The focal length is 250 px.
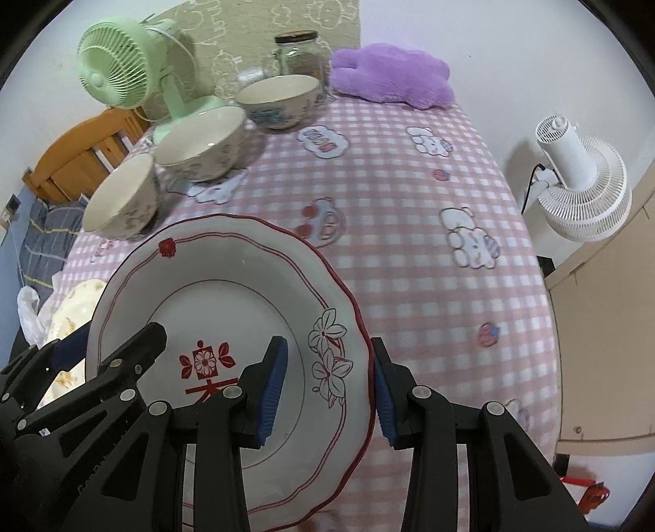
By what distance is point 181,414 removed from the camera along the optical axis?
0.211ft

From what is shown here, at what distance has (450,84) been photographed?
367 millimetres

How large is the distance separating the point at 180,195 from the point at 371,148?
266mm

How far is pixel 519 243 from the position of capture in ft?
0.744

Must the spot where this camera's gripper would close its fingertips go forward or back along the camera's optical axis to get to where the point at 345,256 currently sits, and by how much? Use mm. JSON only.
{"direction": "forward", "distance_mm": 102}

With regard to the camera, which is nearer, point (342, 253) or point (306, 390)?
point (306, 390)

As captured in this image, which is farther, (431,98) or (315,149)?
(431,98)

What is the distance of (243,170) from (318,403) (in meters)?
0.296

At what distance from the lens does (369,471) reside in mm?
151

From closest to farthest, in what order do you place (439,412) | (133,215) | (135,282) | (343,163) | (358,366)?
(439,412)
(358,366)
(135,282)
(133,215)
(343,163)

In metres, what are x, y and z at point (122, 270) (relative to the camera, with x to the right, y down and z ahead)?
(-0.133, -0.006, 0.125)

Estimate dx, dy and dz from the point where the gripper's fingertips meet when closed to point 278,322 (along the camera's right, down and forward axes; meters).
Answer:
(-0.026, -0.014, 0.004)

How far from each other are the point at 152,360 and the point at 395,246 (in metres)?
0.218

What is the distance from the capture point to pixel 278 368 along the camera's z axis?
9.7 centimetres

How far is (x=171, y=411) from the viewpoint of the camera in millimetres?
62

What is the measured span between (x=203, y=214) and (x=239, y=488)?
288 millimetres

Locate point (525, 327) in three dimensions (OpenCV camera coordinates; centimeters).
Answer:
(19.5, 4.6, 18.7)

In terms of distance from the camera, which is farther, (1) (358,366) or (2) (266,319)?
(2) (266,319)

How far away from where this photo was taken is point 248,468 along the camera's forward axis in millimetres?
108

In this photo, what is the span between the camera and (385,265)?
22.5 centimetres

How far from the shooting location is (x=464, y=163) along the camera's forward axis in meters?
0.286

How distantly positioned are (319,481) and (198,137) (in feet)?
1.263

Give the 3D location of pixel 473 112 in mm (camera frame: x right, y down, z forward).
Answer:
(346, -393, 417)

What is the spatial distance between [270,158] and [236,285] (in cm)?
23.5

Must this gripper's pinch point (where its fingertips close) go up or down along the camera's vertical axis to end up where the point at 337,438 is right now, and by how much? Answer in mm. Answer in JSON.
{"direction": "down", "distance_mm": 30}

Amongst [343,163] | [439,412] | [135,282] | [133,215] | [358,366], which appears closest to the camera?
[439,412]

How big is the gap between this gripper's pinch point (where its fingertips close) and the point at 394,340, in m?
0.087
